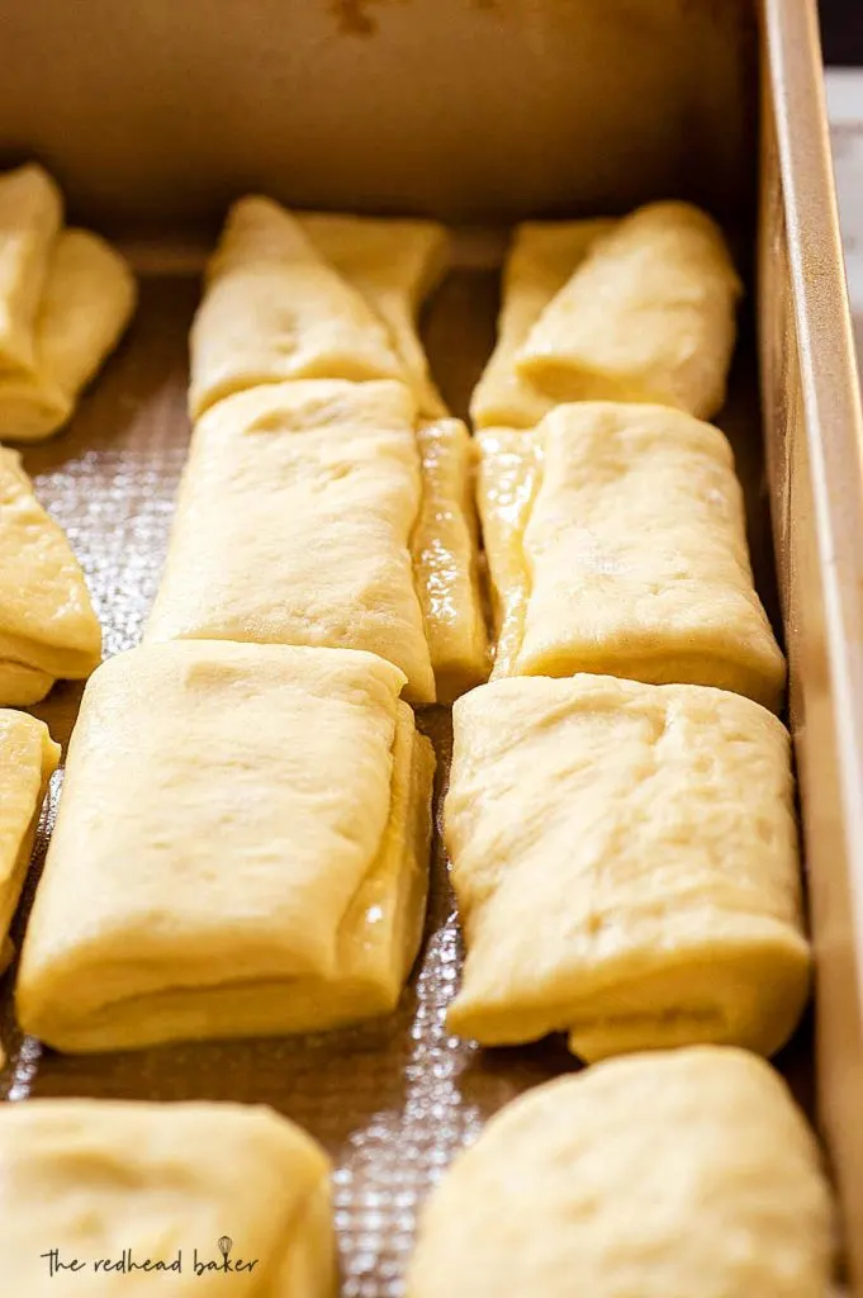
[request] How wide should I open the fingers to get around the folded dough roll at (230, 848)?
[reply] Just about 5.8 centimetres.
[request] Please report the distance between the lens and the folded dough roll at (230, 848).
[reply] About 29.4 centimetres from the camera.
